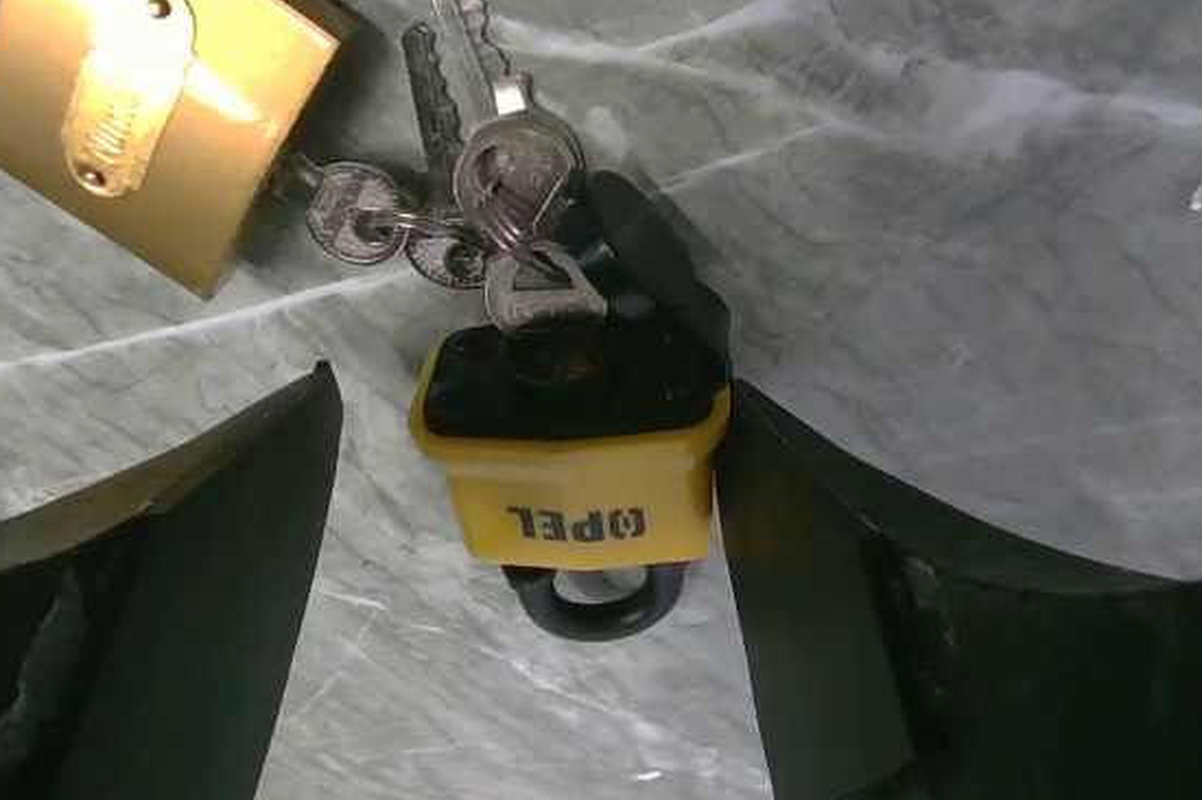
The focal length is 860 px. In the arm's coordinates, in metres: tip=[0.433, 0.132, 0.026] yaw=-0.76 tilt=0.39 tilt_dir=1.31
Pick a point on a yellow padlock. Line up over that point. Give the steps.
Yellow padlock: pixel (575, 495)
Spot straight below the gripper: (518, 397)
Offset right in the image ≈ 0.013 m
Offset up in the image ≈ -0.004 m
Image right, in the arm's axes = (cos(yaw), sin(yaw)) = (cos(-0.76), sin(-0.76)) = (0.725, -0.689)
Image up, in the arm's axes = (-sin(yaw), cos(yaw)) = (0.689, 0.725)
Move = offset right × image right + offset up × image up = 0.013 × (0.725, -0.689) + (-0.004) × (0.689, 0.725) = (0.007, -0.012) m
Goal = tip + move = (0.433, 0.132) + (0.007, -0.012) = (0.440, 0.120) m
Length of the move = √(0.007² + (-0.012)²) = 0.014 m
Lined up to begin with (within 0.02 m)? 0.014 < 0.02, so yes
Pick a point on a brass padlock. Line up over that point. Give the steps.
Brass padlock: pixel (151, 99)
Spot straight below the gripper: (518, 397)
Offset right in the image ≈ -0.052 m
Offset up in the image ≈ 0.052 m
Image right, in the arm's axes = (cos(yaw), sin(yaw)) = (cos(-0.76), sin(-0.76)) = (0.725, -0.689)
Image up, in the arm's axes = (-sin(yaw), cos(yaw)) = (0.689, 0.725)
Move = offset right × image right + offset up × image up = -0.052 × (0.725, -0.689) + 0.052 × (0.689, 0.725) = (-0.002, 0.074) m
Goal = tip + move = (0.433, 0.132) + (-0.002, 0.074) = (0.431, 0.206) m
Length of the move = √((-0.002)² + 0.074²) = 0.074 m
Lined up to begin with (within 0.02 m)? 0.074 ≥ 0.02, so no
